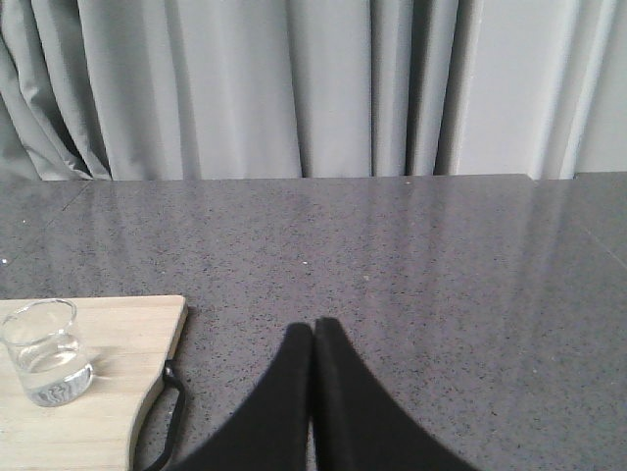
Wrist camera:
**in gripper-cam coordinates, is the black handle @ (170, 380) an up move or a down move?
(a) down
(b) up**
a

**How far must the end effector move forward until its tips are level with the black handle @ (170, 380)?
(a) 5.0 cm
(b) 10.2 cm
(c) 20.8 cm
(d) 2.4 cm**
c

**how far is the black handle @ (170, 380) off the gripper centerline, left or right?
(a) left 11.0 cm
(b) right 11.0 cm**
a

